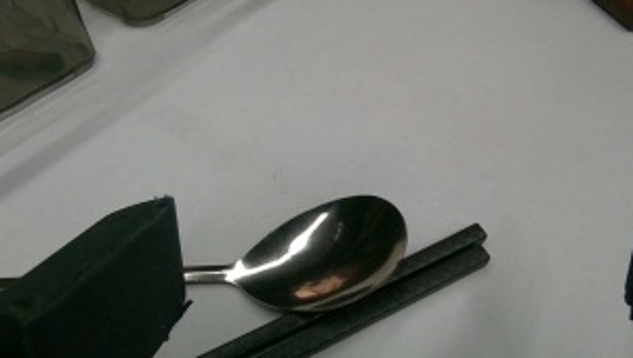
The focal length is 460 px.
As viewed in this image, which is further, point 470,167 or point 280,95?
point 280,95

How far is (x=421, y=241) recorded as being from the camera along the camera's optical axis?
5.96 inches

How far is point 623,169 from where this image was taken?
6.85 inches

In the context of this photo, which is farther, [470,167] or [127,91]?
[127,91]

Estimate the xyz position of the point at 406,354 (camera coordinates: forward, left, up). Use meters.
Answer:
(0.127, -0.026, -0.050)

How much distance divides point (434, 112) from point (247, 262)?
0.338ft

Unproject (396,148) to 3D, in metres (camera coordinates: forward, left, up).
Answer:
(0.178, -0.032, 0.012)

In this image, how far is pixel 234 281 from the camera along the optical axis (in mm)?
139

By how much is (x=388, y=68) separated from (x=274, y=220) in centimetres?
9.7

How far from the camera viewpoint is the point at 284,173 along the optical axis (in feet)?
0.553

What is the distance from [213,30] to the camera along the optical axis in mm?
223

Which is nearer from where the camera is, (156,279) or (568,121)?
(156,279)

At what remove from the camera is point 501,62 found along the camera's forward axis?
8.53 inches

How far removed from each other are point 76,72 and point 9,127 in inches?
1.34

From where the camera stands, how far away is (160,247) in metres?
0.081

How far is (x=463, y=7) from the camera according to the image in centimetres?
24.8

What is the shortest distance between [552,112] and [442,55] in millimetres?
58

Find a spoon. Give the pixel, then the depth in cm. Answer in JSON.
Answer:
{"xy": [324, 251], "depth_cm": 13.4}
